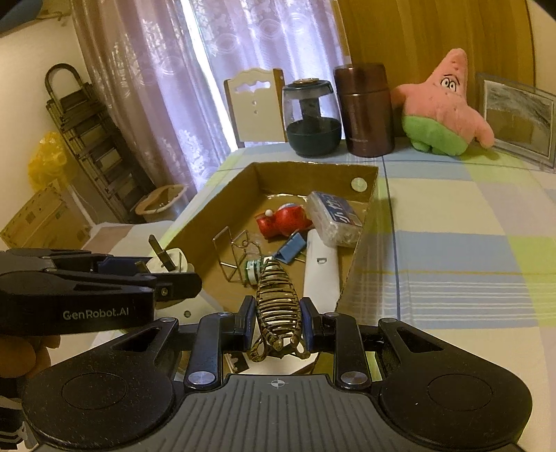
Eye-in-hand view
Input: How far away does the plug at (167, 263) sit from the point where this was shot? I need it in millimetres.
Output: approximately 181 mm
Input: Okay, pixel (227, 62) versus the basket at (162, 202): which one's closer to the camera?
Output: pixel (227, 62)
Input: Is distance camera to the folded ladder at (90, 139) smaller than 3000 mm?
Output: yes
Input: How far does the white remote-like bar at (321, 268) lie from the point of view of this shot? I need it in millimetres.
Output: approximately 286 mm
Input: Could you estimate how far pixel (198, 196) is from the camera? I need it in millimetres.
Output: approximately 528 mm
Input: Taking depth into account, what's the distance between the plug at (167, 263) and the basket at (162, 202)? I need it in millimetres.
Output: approximately 1907 mm
